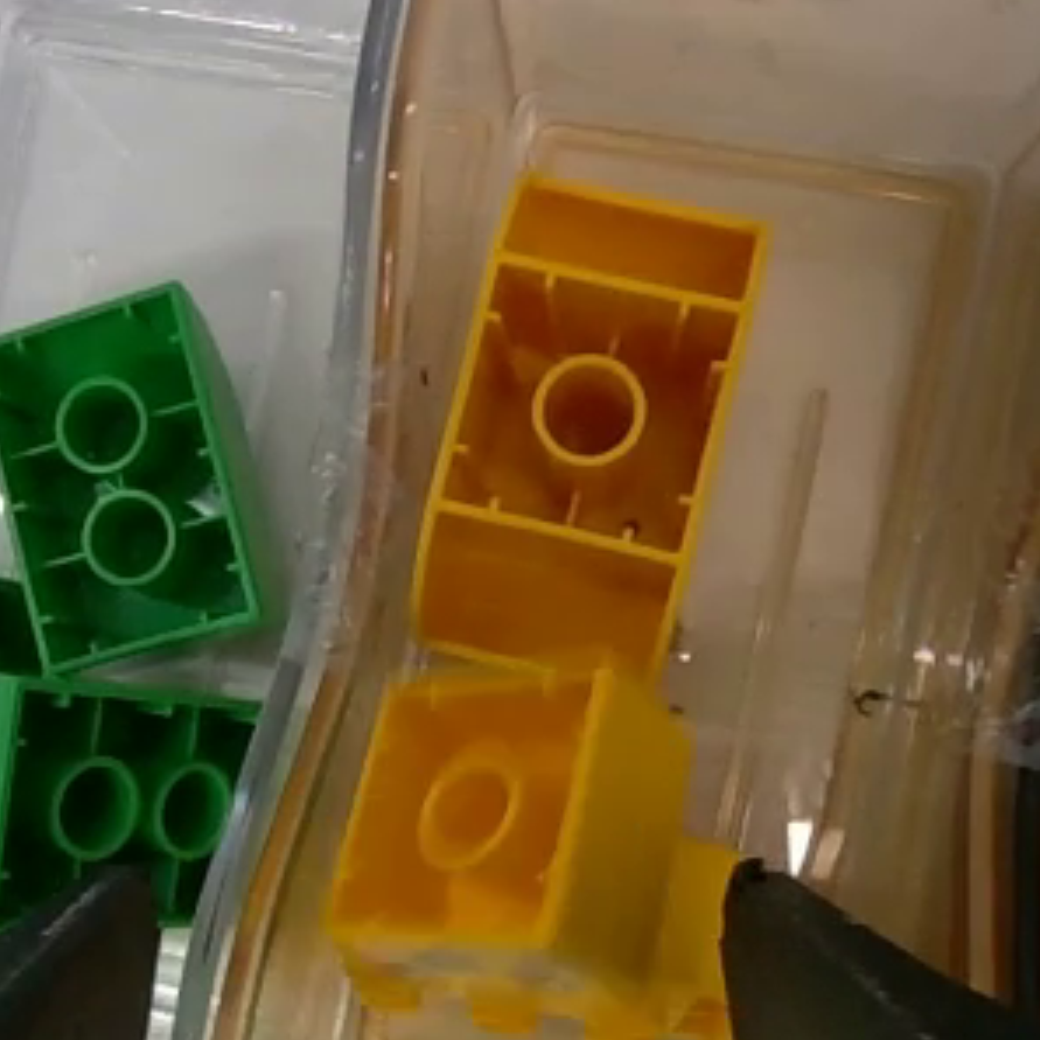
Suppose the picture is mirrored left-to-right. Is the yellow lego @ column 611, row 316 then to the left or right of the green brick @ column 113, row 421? Left.
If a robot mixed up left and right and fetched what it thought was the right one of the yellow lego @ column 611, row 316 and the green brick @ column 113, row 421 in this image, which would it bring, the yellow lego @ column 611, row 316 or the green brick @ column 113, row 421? The green brick.
